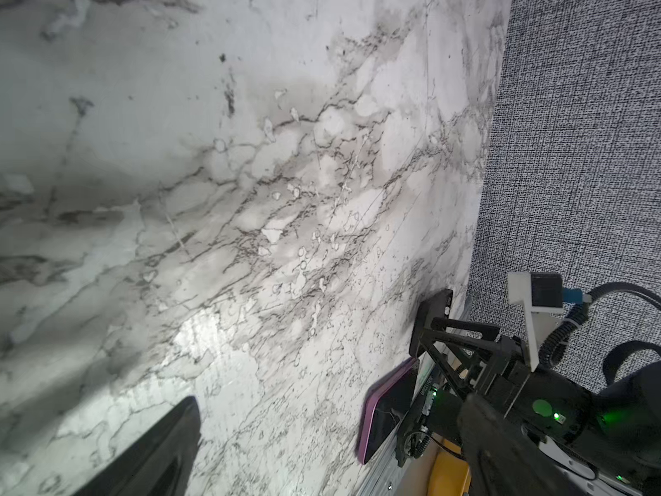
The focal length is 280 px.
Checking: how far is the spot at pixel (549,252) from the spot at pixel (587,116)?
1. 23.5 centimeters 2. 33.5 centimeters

1

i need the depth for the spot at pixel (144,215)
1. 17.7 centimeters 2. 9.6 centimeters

2

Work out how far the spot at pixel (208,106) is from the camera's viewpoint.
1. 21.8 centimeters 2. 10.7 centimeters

2

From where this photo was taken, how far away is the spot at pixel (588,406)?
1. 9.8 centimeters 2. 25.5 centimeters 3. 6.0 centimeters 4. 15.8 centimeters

2

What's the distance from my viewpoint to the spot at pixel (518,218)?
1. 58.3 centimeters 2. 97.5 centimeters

1

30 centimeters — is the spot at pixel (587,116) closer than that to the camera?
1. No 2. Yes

1

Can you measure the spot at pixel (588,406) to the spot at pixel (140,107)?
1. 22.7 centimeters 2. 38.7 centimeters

2

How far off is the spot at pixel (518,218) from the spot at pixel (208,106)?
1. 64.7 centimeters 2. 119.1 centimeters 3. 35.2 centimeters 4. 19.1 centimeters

1

